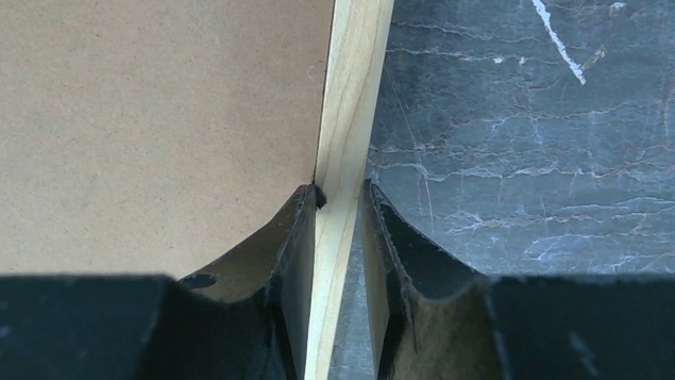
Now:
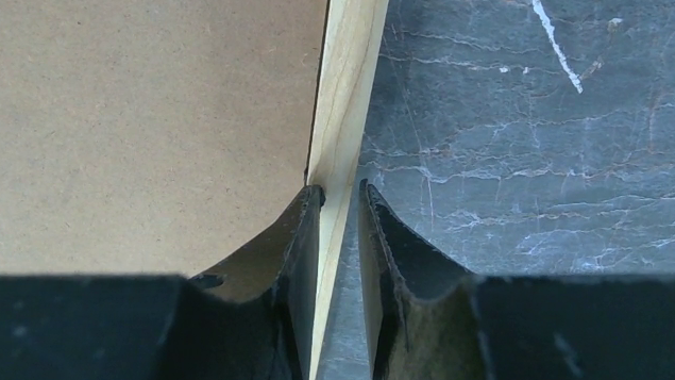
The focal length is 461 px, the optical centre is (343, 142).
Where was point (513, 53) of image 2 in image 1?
[508, 42]
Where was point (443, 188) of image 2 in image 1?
[442, 187]
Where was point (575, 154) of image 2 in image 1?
[582, 152]
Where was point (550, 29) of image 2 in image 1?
[545, 15]
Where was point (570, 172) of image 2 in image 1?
[578, 171]
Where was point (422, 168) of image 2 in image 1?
[418, 165]
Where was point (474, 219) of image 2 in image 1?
[476, 221]
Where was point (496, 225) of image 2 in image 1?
[501, 227]
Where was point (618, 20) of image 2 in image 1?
[620, 5]
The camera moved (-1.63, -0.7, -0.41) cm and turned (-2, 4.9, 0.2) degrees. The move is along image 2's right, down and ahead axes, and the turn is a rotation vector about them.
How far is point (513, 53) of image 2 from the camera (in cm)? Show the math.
Match in image 1: (508, 42)
Lens distortion: small
Without the rotation = (508, 42) rotated by (2, -4.9, -0.2) degrees = (466, 27)
Shift in x = 466 - 513 = -47 px
Pixels from centre = 466 - 343 = 123 px
Depth = (focal length * move right - pixels from centre * move ahead) / shift = (461 * (-1.63) - 123 * (-0.41)) / (-47) = (-751.43 - (-50.43)) / (-47) = -701 / (-47) = 14.9 cm
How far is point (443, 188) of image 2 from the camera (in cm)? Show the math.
Match in image 1: (442, 187)
Lens distortion: small
Without the rotation = (442, 187) rotated by (2, -4.9, -0.2) degrees = (401, 170)
Shift in x = 401 - 443 = -42 px
Pixels from centre = 401 - 343 = 58 px
Depth = (focal length * move right - pixels from centre * move ahead) / shift = (461 * (-1.63) - 58 * (-0.41)) / (-42) = (-751.43 - (-23.78)) / (-42) = -727.65 / (-42) = 17.3 cm
